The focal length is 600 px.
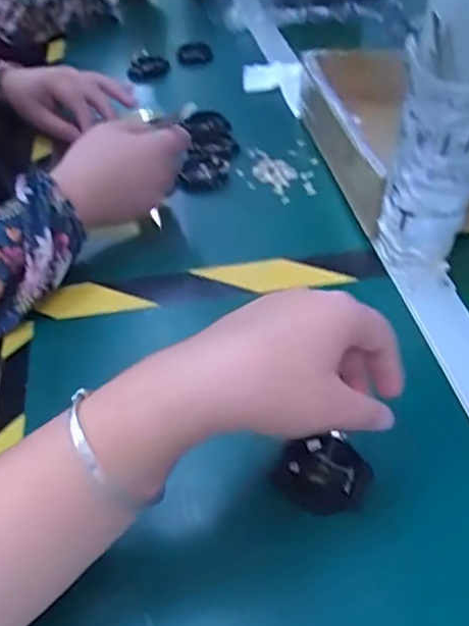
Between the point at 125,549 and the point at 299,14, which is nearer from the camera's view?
the point at 125,549

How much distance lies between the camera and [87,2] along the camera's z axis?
3.365 ft

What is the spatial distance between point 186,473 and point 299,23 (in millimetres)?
790

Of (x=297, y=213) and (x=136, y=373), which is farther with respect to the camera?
(x=297, y=213)

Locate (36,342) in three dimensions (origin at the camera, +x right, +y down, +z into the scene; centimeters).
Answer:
(-14.9, 2.2, 44.5)

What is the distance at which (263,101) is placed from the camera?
804mm

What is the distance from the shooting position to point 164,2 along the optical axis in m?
1.223

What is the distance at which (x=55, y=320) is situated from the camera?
46.1cm

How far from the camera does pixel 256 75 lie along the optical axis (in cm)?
80.6

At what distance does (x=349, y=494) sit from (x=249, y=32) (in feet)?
2.604

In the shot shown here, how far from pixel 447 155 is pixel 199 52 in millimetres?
579

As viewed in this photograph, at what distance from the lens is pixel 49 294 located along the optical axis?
48.0 cm

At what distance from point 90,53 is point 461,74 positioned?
0.845m

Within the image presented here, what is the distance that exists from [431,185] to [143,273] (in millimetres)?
234

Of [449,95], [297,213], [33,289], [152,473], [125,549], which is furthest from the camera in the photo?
[297,213]

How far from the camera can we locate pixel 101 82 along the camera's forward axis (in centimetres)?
69.4

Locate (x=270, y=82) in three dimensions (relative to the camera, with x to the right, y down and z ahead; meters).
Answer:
(0.045, -0.290, 0.799)

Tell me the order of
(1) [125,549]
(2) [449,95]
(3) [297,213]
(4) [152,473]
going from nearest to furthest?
1. (4) [152,473]
2. (1) [125,549]
3. (2) [449,95]
4. (3) [297,213]

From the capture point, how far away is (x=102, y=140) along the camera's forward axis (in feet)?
1.692

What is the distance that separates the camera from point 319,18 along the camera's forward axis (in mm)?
920

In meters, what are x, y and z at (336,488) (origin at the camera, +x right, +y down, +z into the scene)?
(0.059, 0.102, 0.341)

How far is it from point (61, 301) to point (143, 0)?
2.628ft
